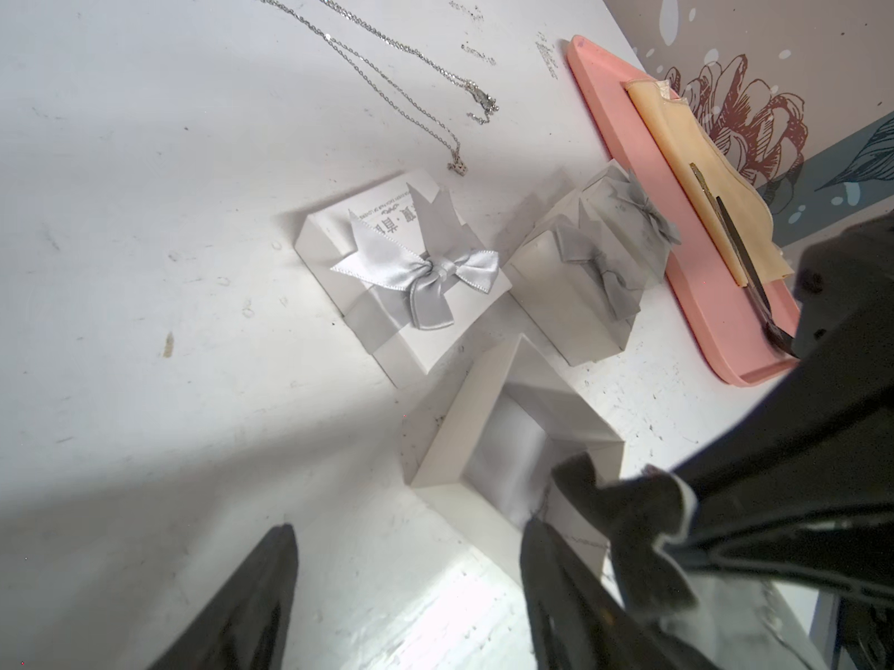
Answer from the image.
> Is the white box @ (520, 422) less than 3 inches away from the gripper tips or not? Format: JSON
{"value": false}
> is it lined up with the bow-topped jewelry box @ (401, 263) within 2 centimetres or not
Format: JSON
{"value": false}
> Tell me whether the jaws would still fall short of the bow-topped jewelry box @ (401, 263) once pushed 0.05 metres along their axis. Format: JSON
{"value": true}
